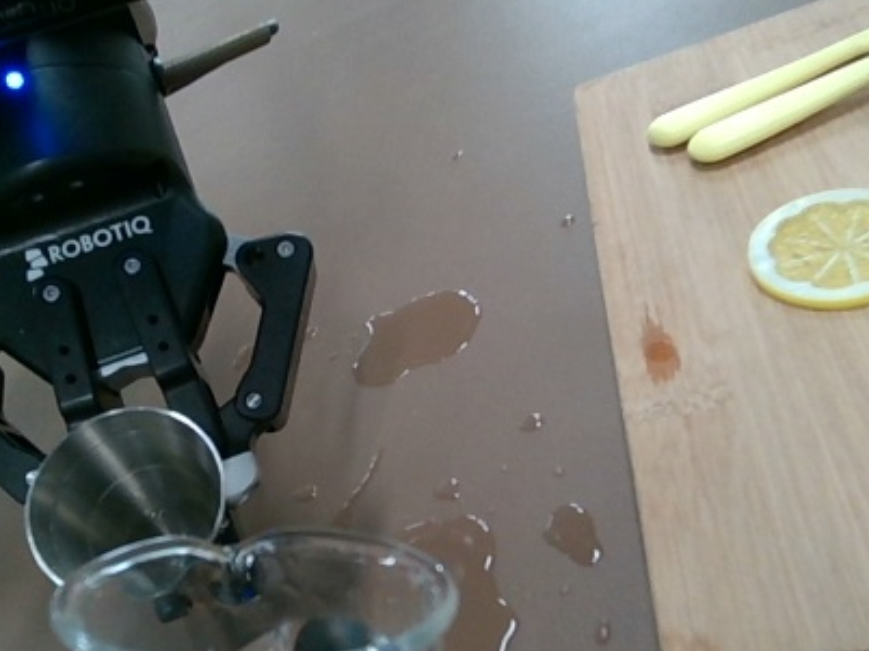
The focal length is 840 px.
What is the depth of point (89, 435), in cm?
20.3
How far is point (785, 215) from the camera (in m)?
0.308
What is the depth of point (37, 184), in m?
0.224
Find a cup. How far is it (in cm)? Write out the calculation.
Location: (135, 474)
Edges: (25, 514), (220, 457)
Apparent size = √((220 − 25)² + (514 − 457)²) = 203 px
Physical size ≈ 4.8 cm
Depth = focal length × physical size / apparent size = 840 × 4.8 / 203 = 19.9 cm
